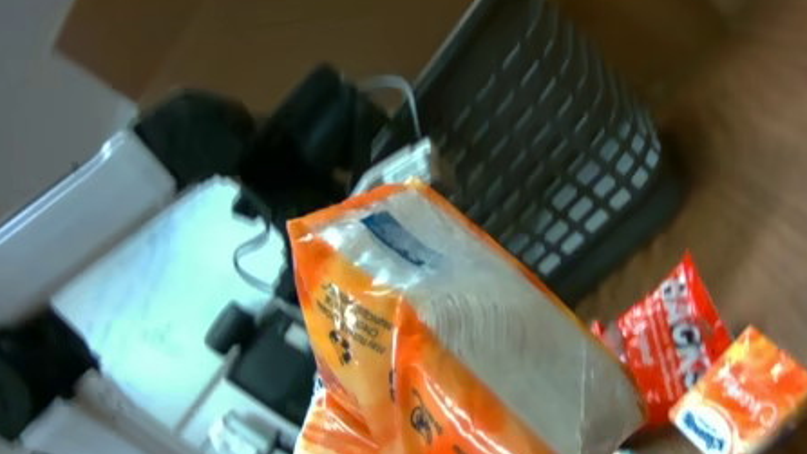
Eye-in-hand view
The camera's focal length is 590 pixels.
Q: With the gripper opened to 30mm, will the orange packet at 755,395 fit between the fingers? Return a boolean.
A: False
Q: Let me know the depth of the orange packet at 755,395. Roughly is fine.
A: Approx. 326mm
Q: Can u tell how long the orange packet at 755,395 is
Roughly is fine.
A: Approx. 72mm
